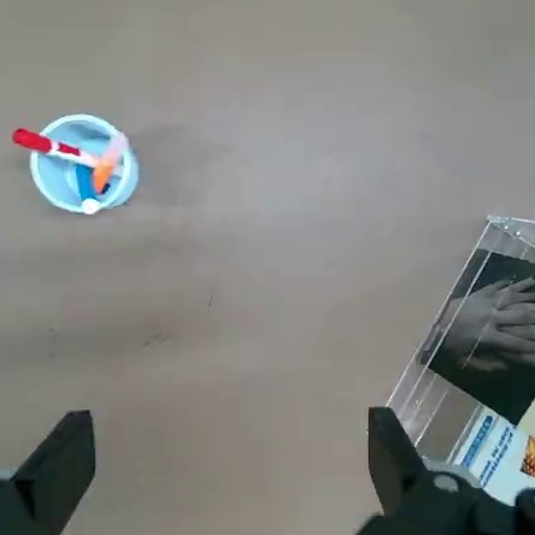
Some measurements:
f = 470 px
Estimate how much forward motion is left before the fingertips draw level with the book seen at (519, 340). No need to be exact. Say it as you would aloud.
thirty-two centimetres
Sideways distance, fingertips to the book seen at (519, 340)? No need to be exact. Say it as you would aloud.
right twenty-eight centimetres
